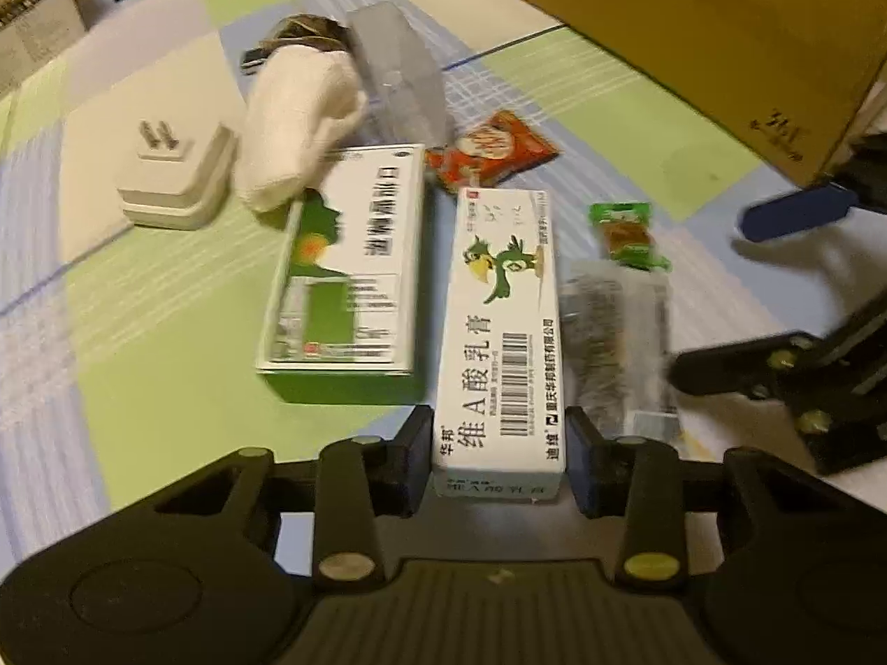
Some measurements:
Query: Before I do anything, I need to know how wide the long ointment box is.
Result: about 37mm
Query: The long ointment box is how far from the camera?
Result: about 162mm
